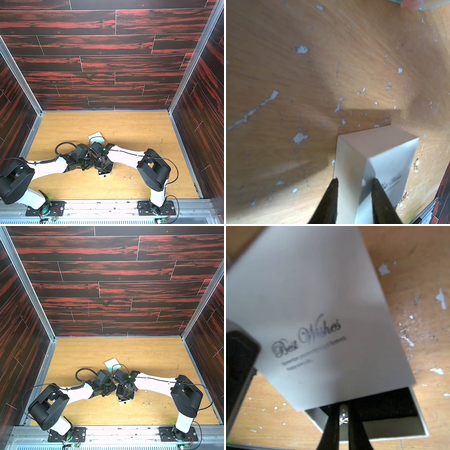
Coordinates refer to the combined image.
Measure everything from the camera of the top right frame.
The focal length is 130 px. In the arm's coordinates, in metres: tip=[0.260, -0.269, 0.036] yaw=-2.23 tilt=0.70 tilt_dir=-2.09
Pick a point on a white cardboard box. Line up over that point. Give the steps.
White cardboard box: pixel (374, 147)
Spot straight below the gripper: (350, 183)
Error right in the picture ≈ 0.020 m
Error up in the picture ≈ 0.023 m
Picture right, in the arm's axes = (cos(yaw), sin(yaw)) = (cos(-2.23), sin(-2.23)) = (-0.612, -0.790)
Picture up, in the arm's axes = (-sin(yaw), cos(yaw)) = (0.790, -0.612)
Move = error right * picture right + error up * picture up = 0.020 * (-0.612, -0.790) + 0.023 * (0.790, -0.612) = (0.006, -0.030) m
Target = tip + move = (0.260, -0.269) + (0.006, -0.030) = (0.266, -0.299) m
Distance to move = sqrt(0.006^2 + (-0.030)^2) = 0.031 m
Lined up before the move (within 0.02 m)? 0.031 >= 0.02, so no
